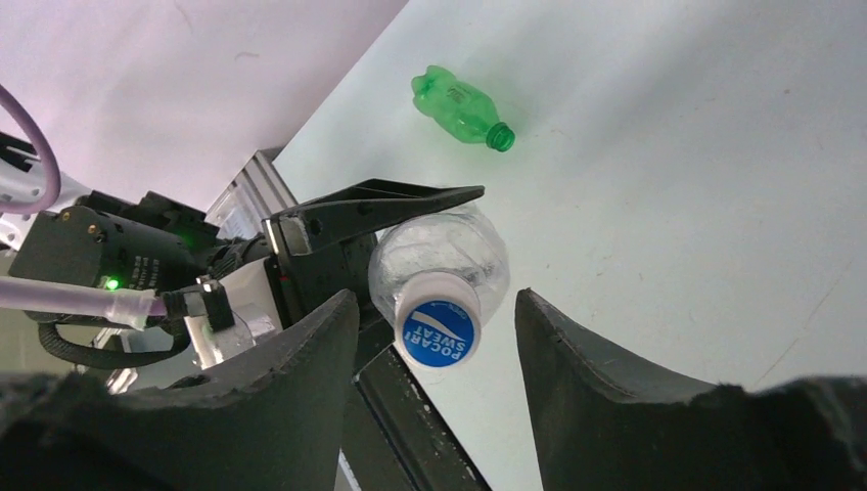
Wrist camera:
How would the fingertips need to move, in cm along the camera axes x right, y down, z forward, to reach the green bottle? Give x, y, z.
(1.6, -18.5, 36.0)
